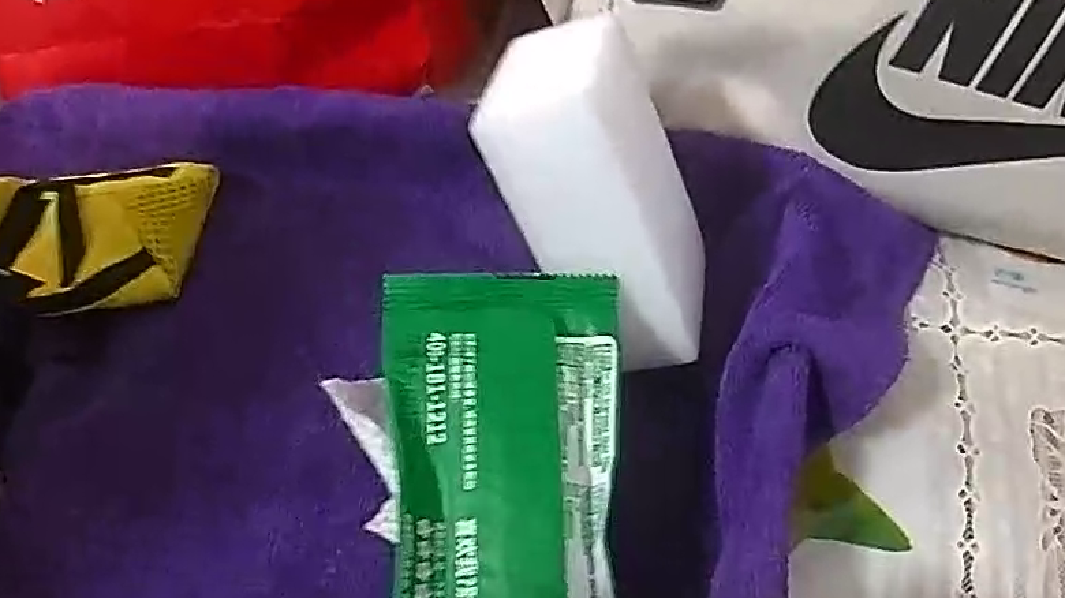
Turn the image upside down: which of the white sponge block at column 595, row 175 or the green sachet at column 507, row 557 would now appear lower?
A. the white sponge block
B. the green sachet
A. the white sponge block
To get the purple towel at column 186, row 448 out of the picture by the shortest sideways route, do I slide it right or left?
A. right
B. left
B. left
Which border of the image, right or left, is farther from the purple towel at column 186, row 448?
A. left
B. right
B. right
